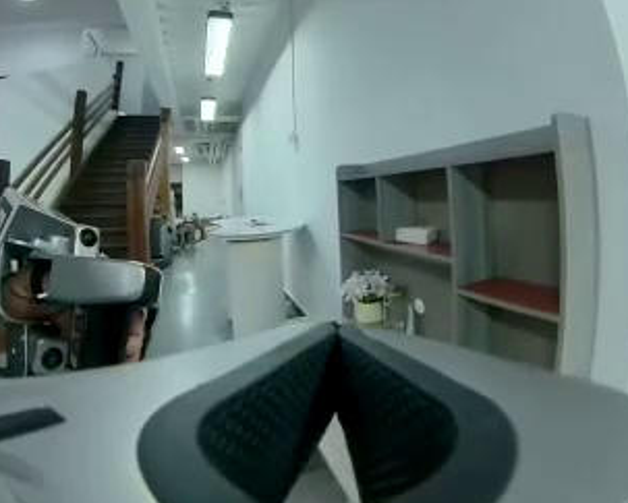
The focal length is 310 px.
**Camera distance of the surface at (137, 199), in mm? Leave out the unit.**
2525

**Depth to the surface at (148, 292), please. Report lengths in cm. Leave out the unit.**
18.6

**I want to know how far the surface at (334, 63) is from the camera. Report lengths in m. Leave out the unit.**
1.314

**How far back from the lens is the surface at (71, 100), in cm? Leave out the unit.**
356.8

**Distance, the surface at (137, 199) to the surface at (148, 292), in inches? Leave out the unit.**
109.2

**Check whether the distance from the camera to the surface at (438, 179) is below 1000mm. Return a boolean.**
true

